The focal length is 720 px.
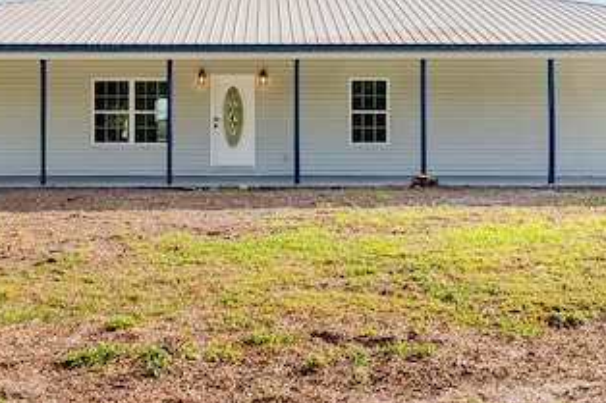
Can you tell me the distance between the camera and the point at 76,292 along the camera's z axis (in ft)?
20.6

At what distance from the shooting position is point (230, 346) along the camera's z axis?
4.97 meters

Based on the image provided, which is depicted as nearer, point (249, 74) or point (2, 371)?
point (2, 371)

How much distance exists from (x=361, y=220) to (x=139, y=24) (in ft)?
24.1

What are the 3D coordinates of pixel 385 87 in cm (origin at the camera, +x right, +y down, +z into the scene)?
(168, -235, 1469)

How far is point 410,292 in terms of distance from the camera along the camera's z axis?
6306 mm

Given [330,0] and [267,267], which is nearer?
[267,267]

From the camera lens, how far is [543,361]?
481cm

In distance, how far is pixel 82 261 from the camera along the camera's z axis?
290 inches

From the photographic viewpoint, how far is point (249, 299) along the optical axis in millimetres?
5998

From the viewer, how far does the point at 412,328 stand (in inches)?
211

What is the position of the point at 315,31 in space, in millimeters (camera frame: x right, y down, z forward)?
(237, -3254, 13575)

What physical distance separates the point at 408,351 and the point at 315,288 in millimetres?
1613

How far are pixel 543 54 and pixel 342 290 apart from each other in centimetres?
842

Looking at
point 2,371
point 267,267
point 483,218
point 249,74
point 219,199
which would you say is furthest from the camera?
point 249,74

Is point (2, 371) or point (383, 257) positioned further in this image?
point (383, 257)

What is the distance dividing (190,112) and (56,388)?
1067 cm

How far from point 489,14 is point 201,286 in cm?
1121

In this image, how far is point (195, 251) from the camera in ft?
25.3

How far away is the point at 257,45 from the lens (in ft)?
41.3

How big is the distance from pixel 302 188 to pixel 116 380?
860cm

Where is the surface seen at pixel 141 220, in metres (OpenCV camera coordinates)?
(-2.14, 0.24, 9.58)

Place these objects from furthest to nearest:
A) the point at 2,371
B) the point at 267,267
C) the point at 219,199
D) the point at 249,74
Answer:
the point at 249,74, the point at 219,199, the point at 267,267, the point at 2,371
